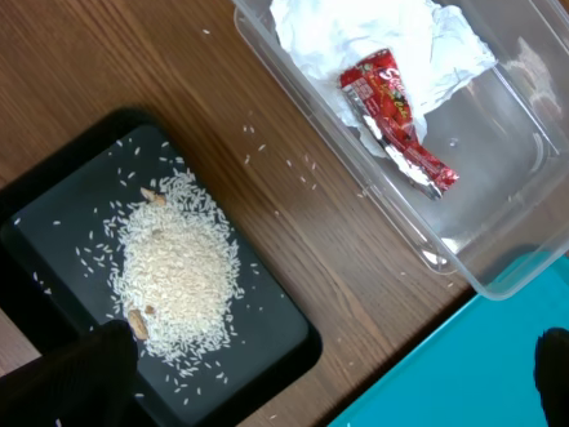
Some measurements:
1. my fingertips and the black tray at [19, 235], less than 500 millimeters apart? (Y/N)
Y
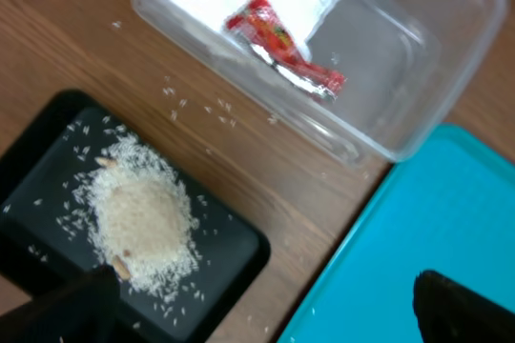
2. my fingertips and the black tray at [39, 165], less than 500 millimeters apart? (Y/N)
Y
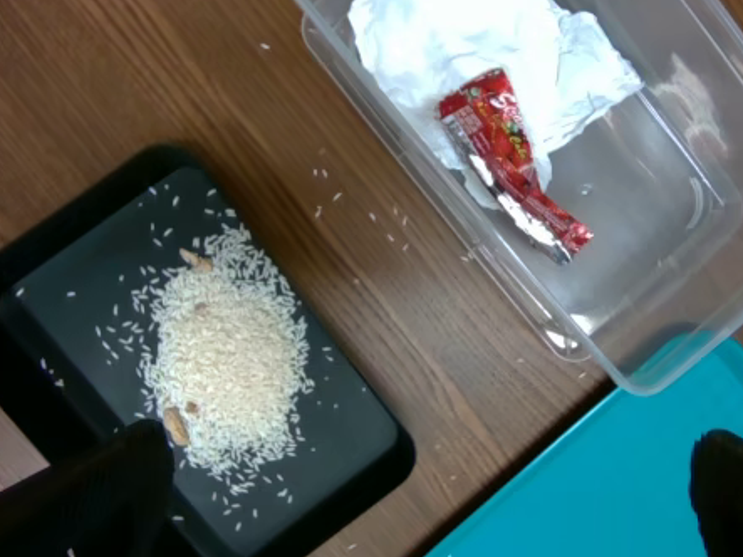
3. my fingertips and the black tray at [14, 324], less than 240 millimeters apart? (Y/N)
N
